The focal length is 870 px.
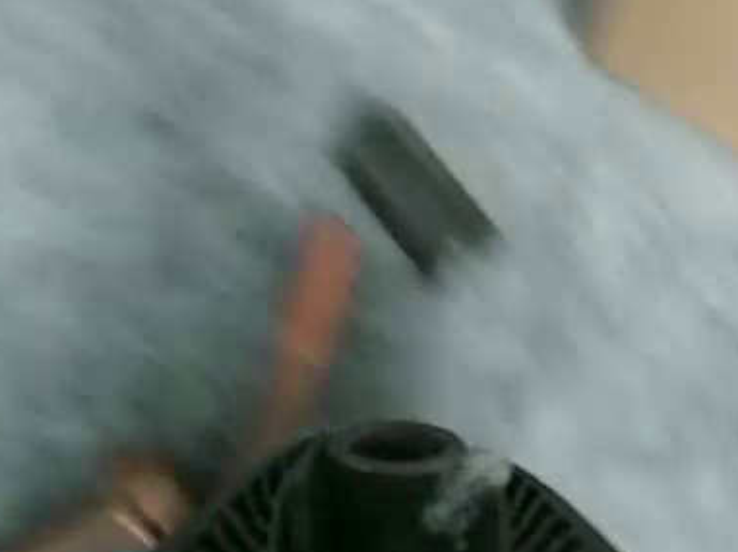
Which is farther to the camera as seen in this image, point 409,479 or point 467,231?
point 467,231

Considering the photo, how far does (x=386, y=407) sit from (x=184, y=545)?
8.2 centimetres

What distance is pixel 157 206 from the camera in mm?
190

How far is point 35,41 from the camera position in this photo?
20.2cm

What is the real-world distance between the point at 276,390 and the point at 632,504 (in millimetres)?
74

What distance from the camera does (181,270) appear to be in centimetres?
18.6

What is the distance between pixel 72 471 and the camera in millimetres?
173

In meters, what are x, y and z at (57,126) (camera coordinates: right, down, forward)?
(-0.066, -0.032, 0.196)

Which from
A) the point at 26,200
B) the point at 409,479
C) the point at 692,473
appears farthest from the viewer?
the point at 26,200

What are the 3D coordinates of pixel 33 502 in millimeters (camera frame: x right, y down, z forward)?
(-63, 43, 171)

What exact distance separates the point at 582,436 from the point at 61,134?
5.01 inches

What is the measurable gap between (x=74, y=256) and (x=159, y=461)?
0.157ft

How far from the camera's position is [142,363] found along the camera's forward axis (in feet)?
0.589

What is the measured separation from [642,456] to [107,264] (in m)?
0.116

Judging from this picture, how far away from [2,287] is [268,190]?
5.7cm

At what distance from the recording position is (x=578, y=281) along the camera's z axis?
7.23 inches

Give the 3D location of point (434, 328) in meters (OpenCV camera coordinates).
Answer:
(0.014, 0.011, 0.181)

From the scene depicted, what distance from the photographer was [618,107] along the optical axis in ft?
0.650

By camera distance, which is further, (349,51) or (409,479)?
(349,51)

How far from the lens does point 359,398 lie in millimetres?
176

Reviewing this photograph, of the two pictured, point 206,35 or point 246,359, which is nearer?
point 246,359

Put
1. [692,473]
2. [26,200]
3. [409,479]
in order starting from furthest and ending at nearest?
[26,200] → [692,473] → [409,479]

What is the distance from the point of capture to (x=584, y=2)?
0.207 meters
